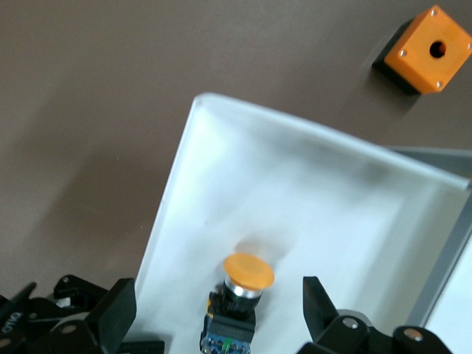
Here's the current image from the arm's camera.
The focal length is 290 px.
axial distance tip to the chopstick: Not visible.
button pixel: column 247, row 273
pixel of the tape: Not visible.
